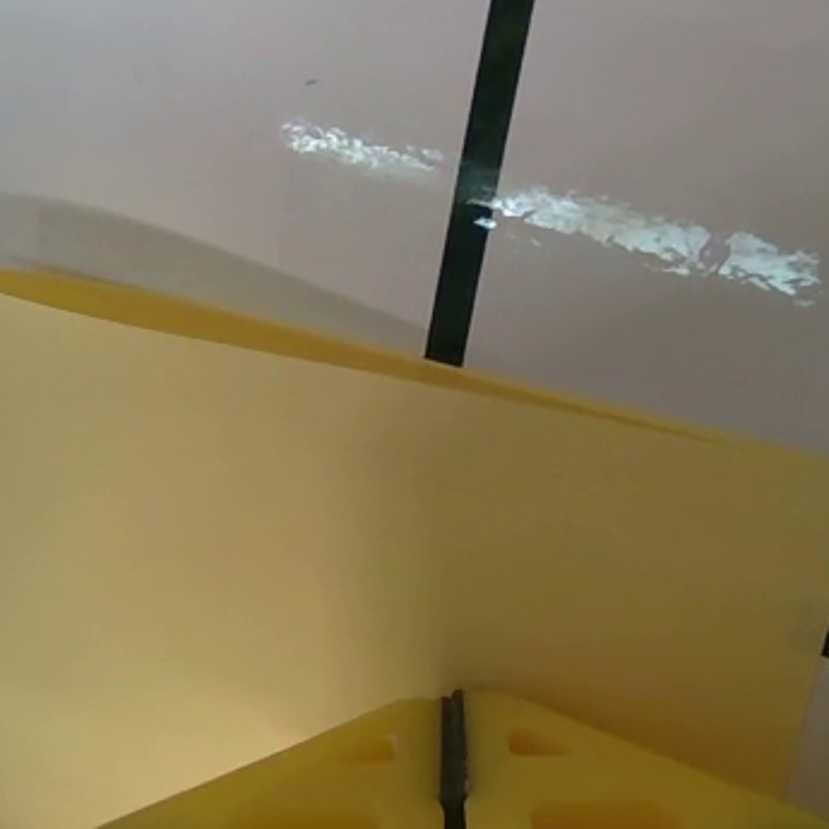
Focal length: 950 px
### What is the depth gap between the gripper fingertips and the yellow paper sheet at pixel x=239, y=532, along the approach direction only in cm? Tell me briefly.
The yellow paper sheet: 1.3cm.

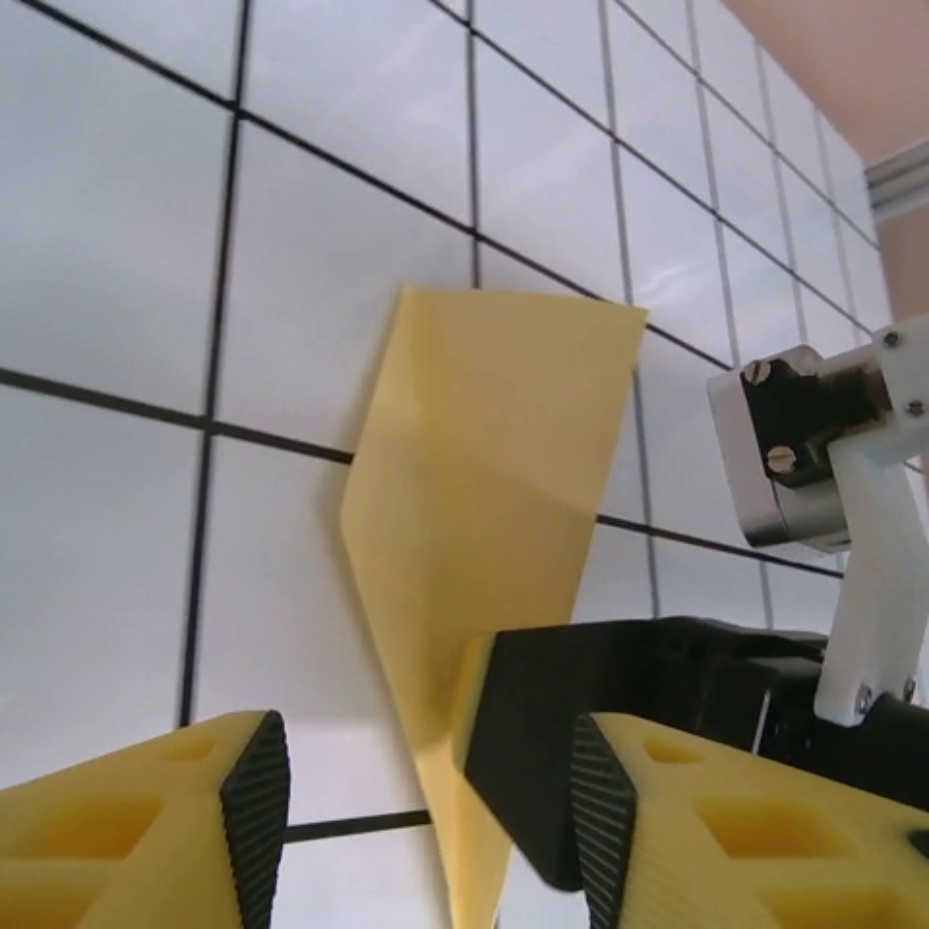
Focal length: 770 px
### What is the depth gap between the gripper fingertips and the yellow paper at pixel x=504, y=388, along the approach direction only in cm? Tell me briefly.
The yellow paper: 18.2cm.

